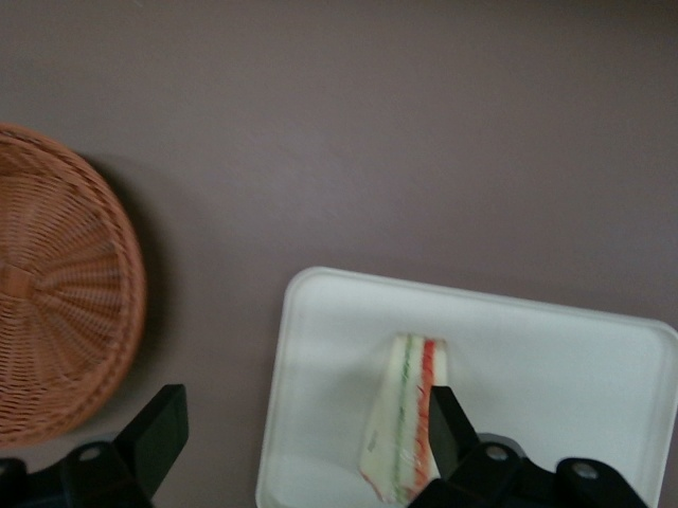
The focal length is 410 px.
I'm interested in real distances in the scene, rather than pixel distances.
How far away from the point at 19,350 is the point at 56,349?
0.04 meters

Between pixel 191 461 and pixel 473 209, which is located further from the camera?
pixel 191 461

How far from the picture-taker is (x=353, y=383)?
40.3cm

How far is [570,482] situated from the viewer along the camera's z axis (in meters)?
0.09

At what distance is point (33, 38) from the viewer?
1.338 ft

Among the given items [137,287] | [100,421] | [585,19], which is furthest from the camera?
[100,421]

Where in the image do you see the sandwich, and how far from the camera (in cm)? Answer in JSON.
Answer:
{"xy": [404, 423], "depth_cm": 40.2}

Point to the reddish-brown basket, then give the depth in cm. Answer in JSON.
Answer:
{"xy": [59, 308], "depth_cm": 40.3}

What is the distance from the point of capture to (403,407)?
0.40 metres

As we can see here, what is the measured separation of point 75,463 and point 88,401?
1.034 ft

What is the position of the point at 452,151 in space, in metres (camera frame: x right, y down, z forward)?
(0.105, -0.102, 0.390)

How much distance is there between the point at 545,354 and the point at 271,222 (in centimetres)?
29.2

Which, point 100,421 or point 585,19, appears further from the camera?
point 100,421

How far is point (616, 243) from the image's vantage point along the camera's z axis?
384 mm

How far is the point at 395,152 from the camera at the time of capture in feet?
1.29

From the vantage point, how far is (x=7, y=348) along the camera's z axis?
409mm

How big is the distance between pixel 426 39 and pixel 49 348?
0.47 metres

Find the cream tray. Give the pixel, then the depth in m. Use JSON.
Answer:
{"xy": [551, 349], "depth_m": 0.391}

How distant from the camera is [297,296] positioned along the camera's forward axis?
40.0cm

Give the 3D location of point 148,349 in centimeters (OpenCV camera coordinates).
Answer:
(-19.5, 9.1, 41.3)
